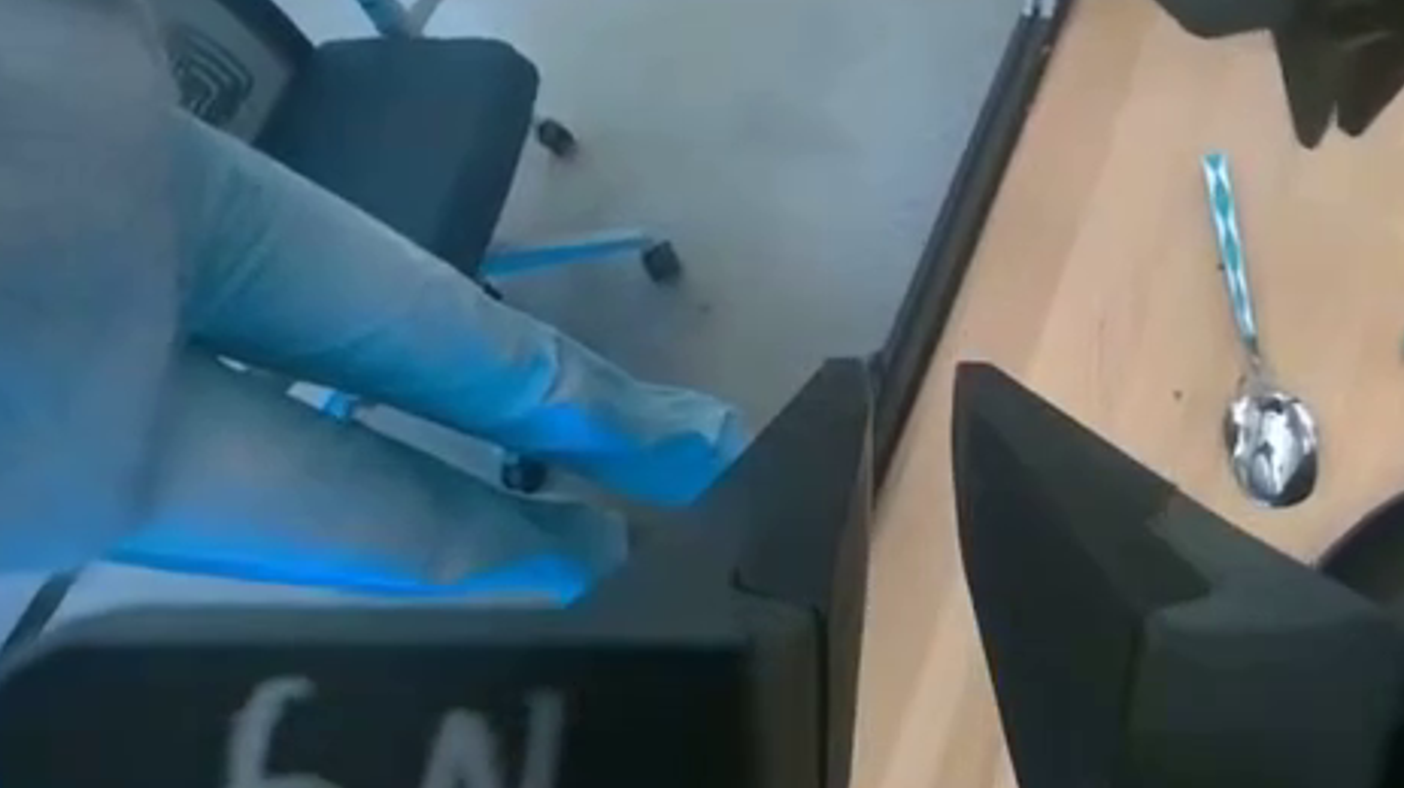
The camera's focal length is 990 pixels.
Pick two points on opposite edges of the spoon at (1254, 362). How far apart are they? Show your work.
True span ~ 17.8 cm
Edge pixels: (1209, 157), (1286, 503)
Span in the image = sqrt((1286 - 1209)**2 + (503 - 157)**2) = 354 px
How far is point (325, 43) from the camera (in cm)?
151.8
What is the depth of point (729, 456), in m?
1.374
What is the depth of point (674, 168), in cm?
174.9
